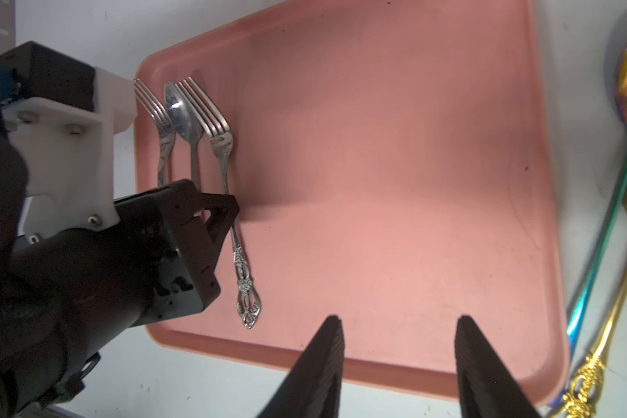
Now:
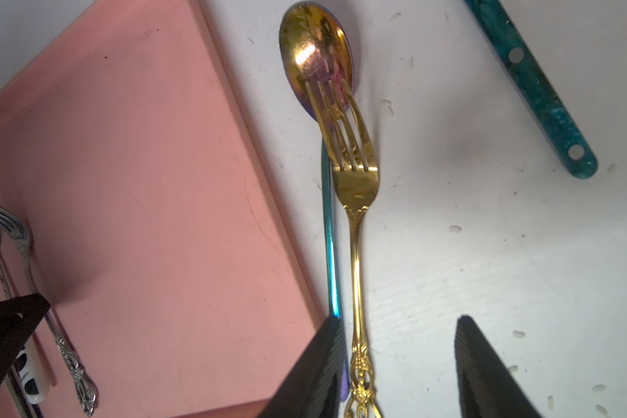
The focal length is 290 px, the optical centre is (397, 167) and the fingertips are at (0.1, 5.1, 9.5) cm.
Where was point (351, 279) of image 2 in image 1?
[612, 290]
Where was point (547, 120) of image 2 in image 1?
out of view
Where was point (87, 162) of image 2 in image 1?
[328, 92]
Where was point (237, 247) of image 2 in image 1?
[476, 217]
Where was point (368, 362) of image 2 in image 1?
[598, 380]
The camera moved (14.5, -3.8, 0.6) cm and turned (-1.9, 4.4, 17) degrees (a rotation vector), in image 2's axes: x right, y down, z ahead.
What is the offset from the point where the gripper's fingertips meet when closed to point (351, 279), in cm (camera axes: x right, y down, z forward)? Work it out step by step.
In image 1: (612, 290)
Lens distortion: small
Corrected for the turn = (612, 290) rotated by (1.9, -4.4, -17) degrees = (601, 212)
Shift in x = 601 - 351 = 250 px
Pixels from centre = 601 - 397 = 204 px
Depth = (focal length · move right - pixels from centre · move ahead) / shift = (290 · 14.5 - 204 · 0.6) / 250 = (4205 - 122.4) / 250 = 4082.6 / 250 = 16.3 cm
Right of the camera ≈ -2.6 cm
Down from the camera ≈ 5.9 cm
Offset = (right, down, depth) - fingertips = (-2.6, 5.9, 16.3) - (0.1, 5.1, 9.5) = (-2.7, 0.8, 6.8) cm
If I closed now, would that point be between the fingertips? no
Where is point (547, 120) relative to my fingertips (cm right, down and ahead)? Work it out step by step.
In image 1: out of view, so can't triangulate
Depth by eye ≈ 12.6 cm
Right of the camera = (x - centre x) · depth / focal length = (547 - 397) · 12.6 / 290 = 6.5 cm
Down from the camera = (y - centre y) · depth / focal length = (120 - 167) · 12.6 / 290 = -2.0 cm
Offset = (right, down, depth) - fingertips = (6.5, -2.0, 12.6) - (0.1, 5.1, 9.5) = (6.4, -7.1, 3.1) cm
If I closed now, would that point be between the fingertips? no
